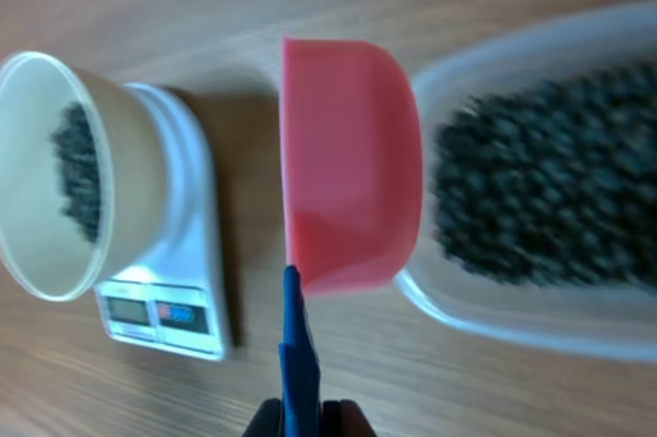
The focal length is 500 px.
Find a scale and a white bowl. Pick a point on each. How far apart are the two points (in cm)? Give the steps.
Scale: pixel (160, 299), depth: about 40.8 cm
White bowl: pixel (55, 264), depth: about 38.5 cm
Gap across the image: about 8.1 cm
Depth gap = 40.8 - 38.5 = 2.3 cm
Total distance = sqrt(gap across the image^2 + depth gap^2) = sqrt(8.1^2 + 2.3^2) = 8.4 cm
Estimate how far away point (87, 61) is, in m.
0.457
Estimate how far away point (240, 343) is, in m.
0.393
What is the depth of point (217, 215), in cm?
38.5
